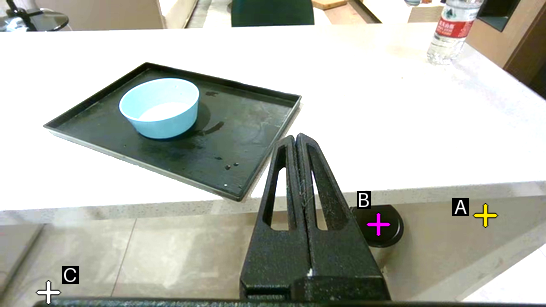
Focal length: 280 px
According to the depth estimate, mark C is 42.4 in from the camera.
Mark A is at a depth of 24.4 in.
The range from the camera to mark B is 37.0 in.
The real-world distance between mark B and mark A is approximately 14.1 in.
